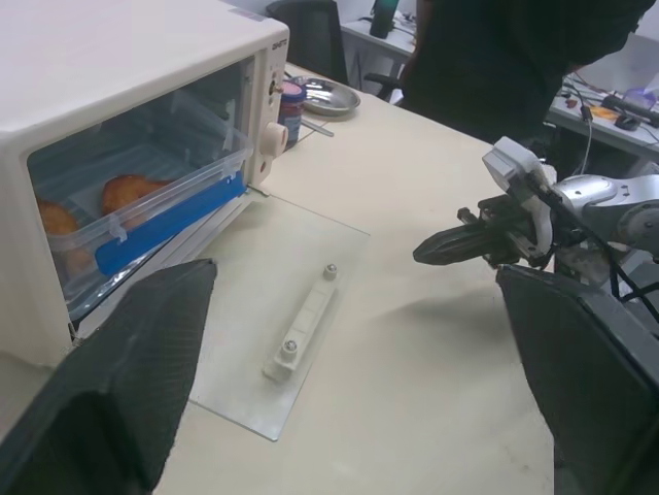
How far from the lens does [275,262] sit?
1.251ft

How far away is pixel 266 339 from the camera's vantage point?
31.8 cm

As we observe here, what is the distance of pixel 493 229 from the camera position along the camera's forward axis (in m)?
0.371

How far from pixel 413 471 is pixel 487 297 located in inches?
7.39

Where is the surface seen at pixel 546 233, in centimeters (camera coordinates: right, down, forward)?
(18.8, -1.3, 34.9)

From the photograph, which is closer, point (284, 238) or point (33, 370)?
point (33, 370)

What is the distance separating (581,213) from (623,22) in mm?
773

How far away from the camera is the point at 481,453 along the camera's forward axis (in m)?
0.284

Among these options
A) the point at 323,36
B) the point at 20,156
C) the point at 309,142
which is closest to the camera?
the point at 20,156

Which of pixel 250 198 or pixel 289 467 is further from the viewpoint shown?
pixel 250 198

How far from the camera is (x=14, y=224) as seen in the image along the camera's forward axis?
183mm

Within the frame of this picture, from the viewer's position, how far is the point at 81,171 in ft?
1.178

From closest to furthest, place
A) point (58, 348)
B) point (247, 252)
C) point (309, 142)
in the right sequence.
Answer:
point (58, 348)
point (247, 252)
point (309, 142)

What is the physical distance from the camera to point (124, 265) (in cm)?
27.4

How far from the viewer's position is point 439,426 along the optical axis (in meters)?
0.293

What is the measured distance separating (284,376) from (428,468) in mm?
116

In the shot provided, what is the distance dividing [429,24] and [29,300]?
960mm

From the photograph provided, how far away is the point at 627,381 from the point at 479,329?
32.1cm

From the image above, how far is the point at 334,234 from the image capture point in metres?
0.428

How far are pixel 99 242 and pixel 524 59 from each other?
0.960 m

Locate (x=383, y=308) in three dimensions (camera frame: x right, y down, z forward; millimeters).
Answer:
(48, 54, 365)

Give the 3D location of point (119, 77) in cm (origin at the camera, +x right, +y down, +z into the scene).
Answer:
(-11.3, -9.3, 21.7)

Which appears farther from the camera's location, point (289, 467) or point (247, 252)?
point (247, 252)
